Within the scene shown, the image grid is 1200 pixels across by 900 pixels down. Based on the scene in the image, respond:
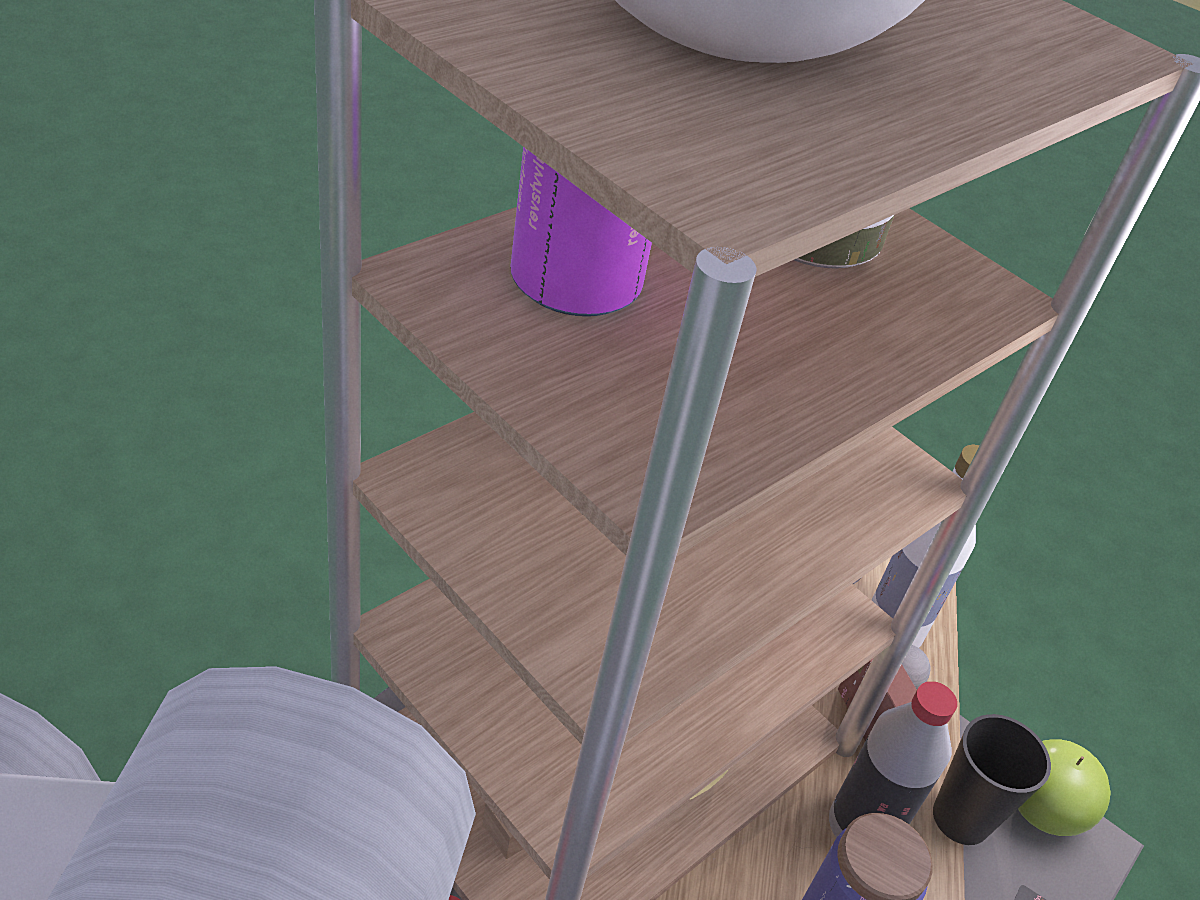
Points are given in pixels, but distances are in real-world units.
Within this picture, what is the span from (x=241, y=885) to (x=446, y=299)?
1.279 ft

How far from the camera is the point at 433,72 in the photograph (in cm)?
50.6

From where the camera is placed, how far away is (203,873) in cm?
29.3

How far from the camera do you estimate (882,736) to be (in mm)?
893

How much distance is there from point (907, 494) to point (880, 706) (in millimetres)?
284

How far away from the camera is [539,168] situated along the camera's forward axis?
1.929 feet

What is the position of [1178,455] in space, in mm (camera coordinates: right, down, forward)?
(1271, 12, 2619)

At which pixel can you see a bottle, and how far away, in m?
(898, 759), 0.882 m

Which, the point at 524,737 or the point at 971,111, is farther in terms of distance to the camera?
the point at 524,737

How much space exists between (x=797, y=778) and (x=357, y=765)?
736mm

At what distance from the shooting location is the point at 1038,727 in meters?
2.031

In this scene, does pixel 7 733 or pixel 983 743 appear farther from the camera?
pixel 983 743

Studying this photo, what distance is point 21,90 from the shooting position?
9.929 ft

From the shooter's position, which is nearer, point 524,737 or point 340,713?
point 340,713

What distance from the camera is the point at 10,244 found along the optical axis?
257.7cm

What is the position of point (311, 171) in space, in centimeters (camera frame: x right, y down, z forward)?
(-71.3, -68.9, 294.6)

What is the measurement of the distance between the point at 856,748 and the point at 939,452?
1.583 meters

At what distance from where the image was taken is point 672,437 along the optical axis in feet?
1.512
